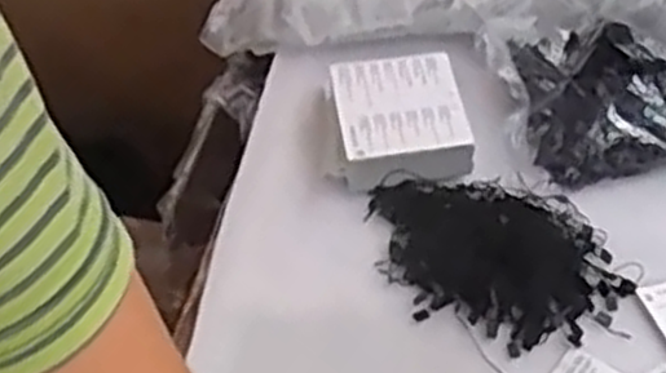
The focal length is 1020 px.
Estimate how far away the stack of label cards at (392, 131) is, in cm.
75.0
